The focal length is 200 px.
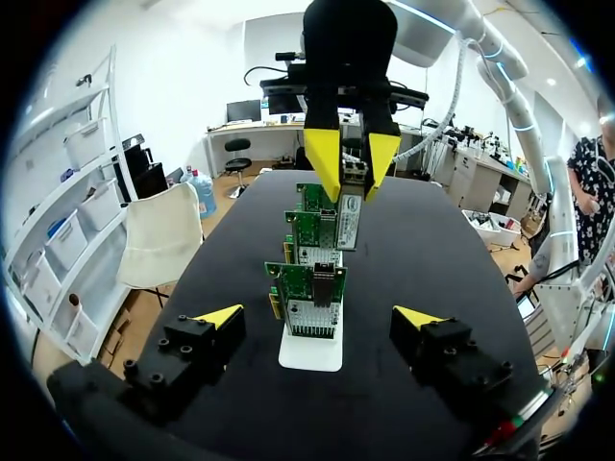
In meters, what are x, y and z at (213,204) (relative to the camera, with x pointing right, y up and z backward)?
(-1.064, 0.320, -1.881)

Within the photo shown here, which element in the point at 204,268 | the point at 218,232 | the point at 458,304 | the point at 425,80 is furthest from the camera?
the point at 425,80

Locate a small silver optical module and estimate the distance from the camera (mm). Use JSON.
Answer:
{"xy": [347, 210], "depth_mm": 115}

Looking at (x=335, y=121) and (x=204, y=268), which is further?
(x=204, y=268)

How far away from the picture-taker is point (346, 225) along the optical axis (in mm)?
120

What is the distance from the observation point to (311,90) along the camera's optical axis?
0.126 meters

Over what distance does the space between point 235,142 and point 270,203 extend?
1950 millimetres

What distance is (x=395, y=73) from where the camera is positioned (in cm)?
199.8

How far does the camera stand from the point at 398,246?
0.401m

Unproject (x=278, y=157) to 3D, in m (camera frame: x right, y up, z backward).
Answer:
(-0.602, 1.198, -2.948)

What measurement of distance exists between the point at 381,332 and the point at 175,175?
244.2 centimetres

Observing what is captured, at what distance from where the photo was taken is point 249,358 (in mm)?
219

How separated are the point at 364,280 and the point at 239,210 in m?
0.363

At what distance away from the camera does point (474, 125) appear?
207.4cm

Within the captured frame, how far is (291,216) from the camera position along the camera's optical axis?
0.715 feet

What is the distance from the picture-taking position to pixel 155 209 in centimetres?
88.9

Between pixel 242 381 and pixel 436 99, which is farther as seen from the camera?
pixel 436 99

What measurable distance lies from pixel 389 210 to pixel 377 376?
40.9cm
